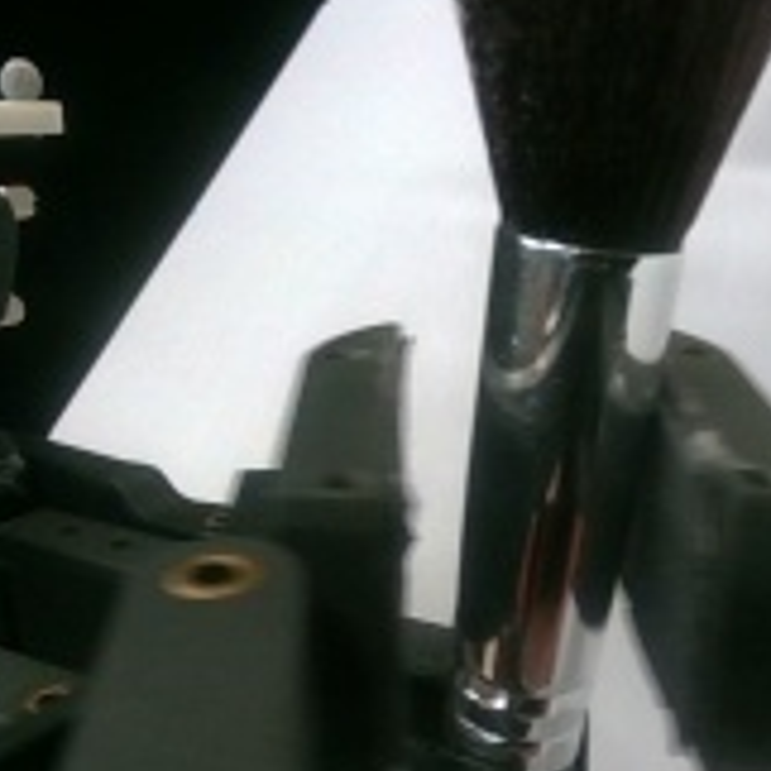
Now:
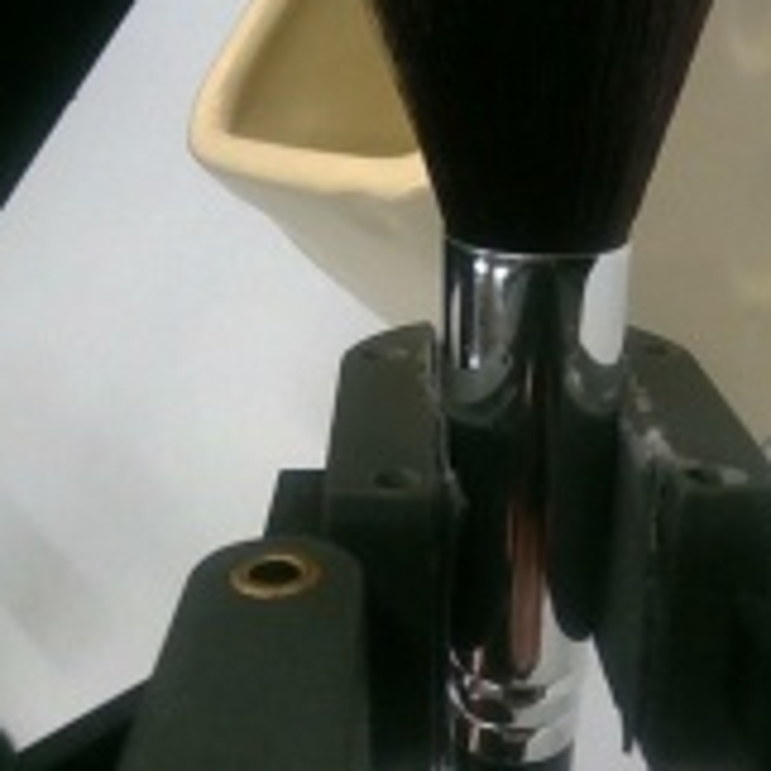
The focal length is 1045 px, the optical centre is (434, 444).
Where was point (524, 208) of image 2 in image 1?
on the gripper
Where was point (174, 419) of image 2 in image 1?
[461, 207]
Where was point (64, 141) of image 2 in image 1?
[316, 40]
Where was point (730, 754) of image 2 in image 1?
on the gripper
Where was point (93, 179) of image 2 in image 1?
[350, 56]
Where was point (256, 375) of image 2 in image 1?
hidden
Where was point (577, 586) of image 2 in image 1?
on the gripper
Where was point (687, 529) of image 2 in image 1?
on the gripper
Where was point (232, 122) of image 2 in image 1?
out of view
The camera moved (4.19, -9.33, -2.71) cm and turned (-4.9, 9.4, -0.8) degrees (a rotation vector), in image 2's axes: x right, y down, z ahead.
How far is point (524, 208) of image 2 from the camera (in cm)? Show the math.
Match in image 1: it moves with the camera, so can't triangulate
Depth ~ 8.0 cm
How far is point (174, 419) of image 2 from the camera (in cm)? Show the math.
Match in image 1: (461, 207)
Lens distortion: small
With the camera's turn undone = (461, 207) rotated by (4.9, -9.4, 0.8) degrees = (291, 107)
Shift in y = 107 - 419 = -312 px
Pixels from centre = 107 - 444 = -337 px
Depth = (focal length * move down - pixels from centre * move ahead) / shift = (1045 * (-9.33) - (-337) * (-2.71)) / (-312) = (-9749.85 - 913.27) / (-312) = -10663.12 / (-312) = 34.2 cm
